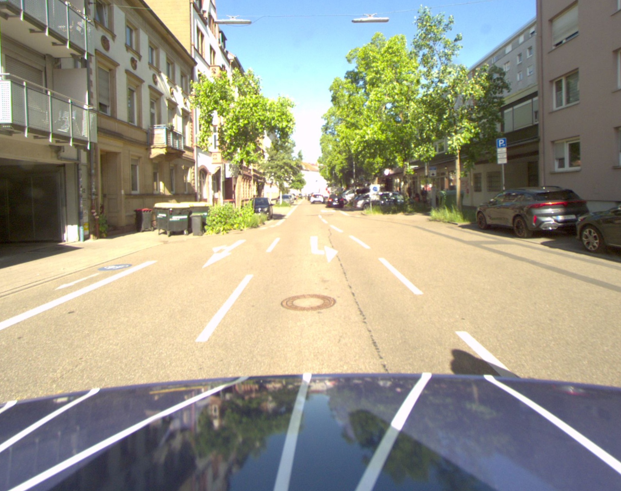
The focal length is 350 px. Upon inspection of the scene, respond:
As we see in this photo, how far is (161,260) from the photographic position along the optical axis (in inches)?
397

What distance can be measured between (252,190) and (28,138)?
3974cm

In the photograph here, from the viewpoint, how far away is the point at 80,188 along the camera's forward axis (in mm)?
12211

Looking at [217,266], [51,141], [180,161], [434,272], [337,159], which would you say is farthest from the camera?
[337,159]

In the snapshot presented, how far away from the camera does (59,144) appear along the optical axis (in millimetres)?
9707

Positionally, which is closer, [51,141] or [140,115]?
[51,141]

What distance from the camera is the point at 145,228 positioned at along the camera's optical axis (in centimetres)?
1582

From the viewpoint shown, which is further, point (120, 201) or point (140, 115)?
point (140, 115)

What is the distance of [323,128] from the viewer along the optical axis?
64082 mm

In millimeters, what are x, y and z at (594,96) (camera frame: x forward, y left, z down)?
(12962, -10851, -5679)

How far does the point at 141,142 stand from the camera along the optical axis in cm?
1658

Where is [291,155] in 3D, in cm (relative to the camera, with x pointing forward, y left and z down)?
(3974, 224, -1044)

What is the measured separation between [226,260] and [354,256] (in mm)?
3353

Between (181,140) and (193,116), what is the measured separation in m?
5.58

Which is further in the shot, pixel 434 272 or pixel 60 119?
pixel 60 119

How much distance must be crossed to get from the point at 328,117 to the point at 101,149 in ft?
179

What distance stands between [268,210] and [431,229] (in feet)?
34.0

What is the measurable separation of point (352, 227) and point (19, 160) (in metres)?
12.6

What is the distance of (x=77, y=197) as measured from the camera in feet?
40.0

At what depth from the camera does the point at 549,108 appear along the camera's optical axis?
1554 centimetres

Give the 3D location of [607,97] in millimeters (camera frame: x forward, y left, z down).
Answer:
(12457, -10887, -5417)

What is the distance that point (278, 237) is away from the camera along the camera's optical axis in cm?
1406

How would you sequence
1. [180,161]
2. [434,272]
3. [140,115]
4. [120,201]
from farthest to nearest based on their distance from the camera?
[180,161] → [140,115] → [120,201] → [434,272]
